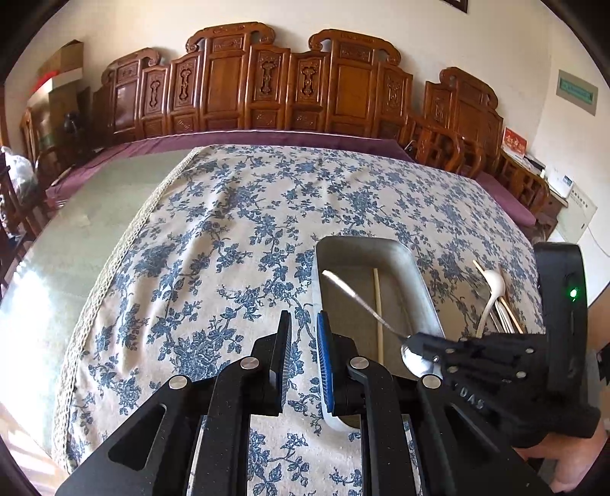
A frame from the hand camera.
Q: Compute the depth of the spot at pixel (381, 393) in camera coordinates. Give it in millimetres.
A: 63 mm
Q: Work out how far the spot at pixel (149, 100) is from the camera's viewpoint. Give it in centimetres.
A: 94.4 cm
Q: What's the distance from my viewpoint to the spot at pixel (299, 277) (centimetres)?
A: 29.9 cm
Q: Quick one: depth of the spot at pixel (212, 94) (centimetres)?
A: 99.5 cm
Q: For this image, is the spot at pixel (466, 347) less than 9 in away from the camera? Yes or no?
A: yes
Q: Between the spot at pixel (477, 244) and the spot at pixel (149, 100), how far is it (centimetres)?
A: 170.5 cm
